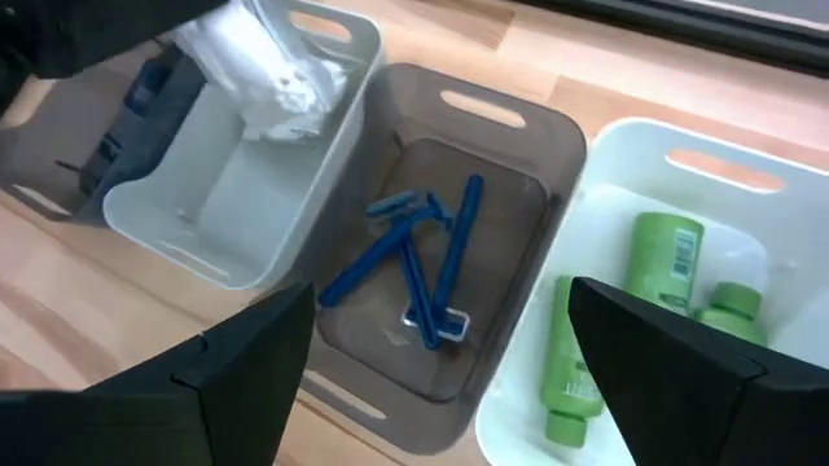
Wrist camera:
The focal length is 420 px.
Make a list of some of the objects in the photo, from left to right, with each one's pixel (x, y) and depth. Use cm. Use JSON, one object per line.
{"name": "white plastic bin", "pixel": [235, 212], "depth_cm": 34.9}
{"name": "dark blue plastic item", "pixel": [338, 289], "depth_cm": 30.2}
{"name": "dark blue plastic item", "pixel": [413, 275], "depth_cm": 28.8}
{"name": "gray plastic bin", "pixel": [425, 130], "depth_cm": 32.3}
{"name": "dark blue plastic item", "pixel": [447, 278], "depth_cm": 28.5}
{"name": "green bottle", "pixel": [570, 395], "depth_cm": 24.3}
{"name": "green bottle", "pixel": [663, 255], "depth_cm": 25.0}
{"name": "green bottle", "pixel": [733, 308], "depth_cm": 24.0}
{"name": "white plastic bin", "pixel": [770, 240], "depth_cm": 25.6}

